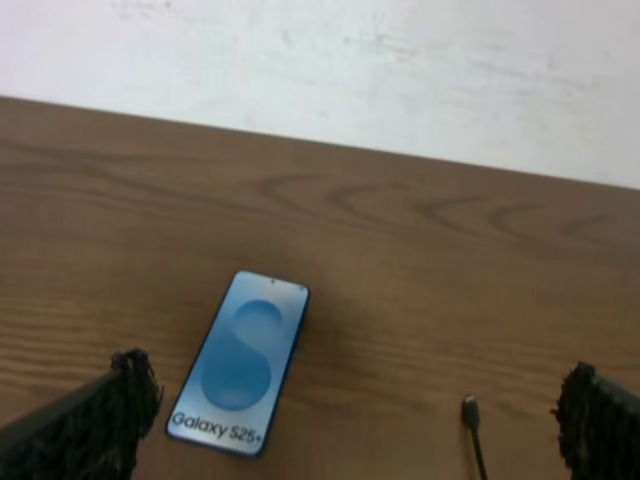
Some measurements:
- Camera-wise, the point at (470, 330) or the point at (80, 54), which is closer?
- the point at (470, 330)
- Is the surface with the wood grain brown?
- Yes, it's brown.
- Could you work out the distance between the point at (326, 98) and the point at (440, 36)? Measure in cm.
- ~14.8 centimeters
- Kindly provide the distance between the point at (470, 330) and the pale wall at pixel (462, 67). Measure in cm.
- ~29.6 centimeters
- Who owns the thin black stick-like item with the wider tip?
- I can't tell who owns it from the photo.
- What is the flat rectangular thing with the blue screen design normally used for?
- It looks like a smartphone, which is normally used for calls, messages and apps.
